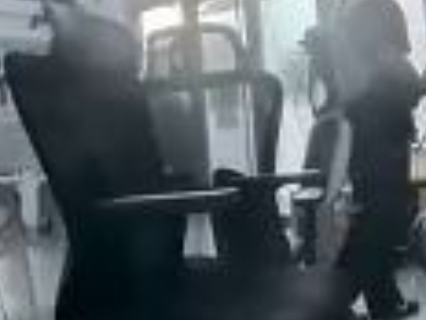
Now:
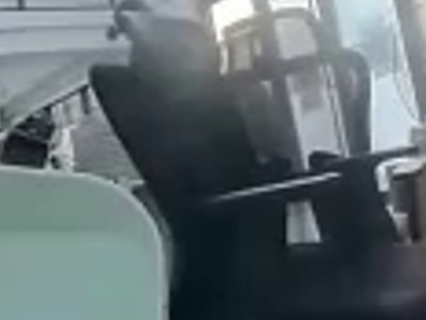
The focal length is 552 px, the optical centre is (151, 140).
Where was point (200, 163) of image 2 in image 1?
[105, 166]
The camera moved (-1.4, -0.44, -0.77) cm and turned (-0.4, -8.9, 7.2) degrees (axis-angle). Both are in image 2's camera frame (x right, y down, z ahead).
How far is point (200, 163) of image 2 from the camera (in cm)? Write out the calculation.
Match in image 1: (105, 166)
Lens distortion: small
Without the rotation = (105, 166) rotated by (0.4, 8.9, -7.2) degrees = (194, 162)
Parallax in x = 194 - 200 = -6 px, too small to triangulate
Depth ≈ 128.0 cm
